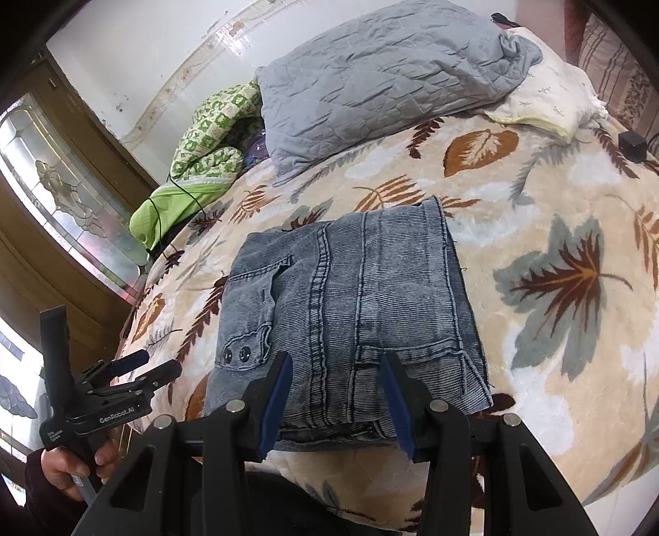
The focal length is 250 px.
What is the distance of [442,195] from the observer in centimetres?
27.4

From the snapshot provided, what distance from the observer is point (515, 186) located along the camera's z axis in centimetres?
23.1

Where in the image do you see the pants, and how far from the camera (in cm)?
(342, 313), 18.1 cm

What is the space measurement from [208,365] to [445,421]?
30.5 cm

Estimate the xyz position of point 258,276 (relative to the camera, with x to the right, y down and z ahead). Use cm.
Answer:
(-8.3, -1.3, 26.6)

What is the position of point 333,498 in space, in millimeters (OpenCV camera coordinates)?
(0, 169, 151)

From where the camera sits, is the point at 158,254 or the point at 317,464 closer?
the point at 317,464

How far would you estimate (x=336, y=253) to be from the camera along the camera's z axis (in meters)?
0.224

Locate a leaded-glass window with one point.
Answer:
[61, 198]

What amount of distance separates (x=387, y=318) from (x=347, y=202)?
0.812 ft

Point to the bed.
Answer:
(534, 207)

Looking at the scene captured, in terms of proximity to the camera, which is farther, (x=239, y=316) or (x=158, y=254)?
(x=158, y=254)

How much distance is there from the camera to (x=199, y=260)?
0.518 metres

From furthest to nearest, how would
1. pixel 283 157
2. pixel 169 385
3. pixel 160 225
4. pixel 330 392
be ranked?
pixel 160 225
pixel 283 157
pixel 169 385
pixel 330 392

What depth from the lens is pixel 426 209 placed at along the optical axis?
0.636 feet

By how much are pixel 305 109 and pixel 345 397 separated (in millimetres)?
540

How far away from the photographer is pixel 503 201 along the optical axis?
0.743 feet

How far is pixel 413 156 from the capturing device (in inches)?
14.20

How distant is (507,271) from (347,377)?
0.159m

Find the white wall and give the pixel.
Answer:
(136, 46)

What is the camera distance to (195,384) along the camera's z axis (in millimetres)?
279
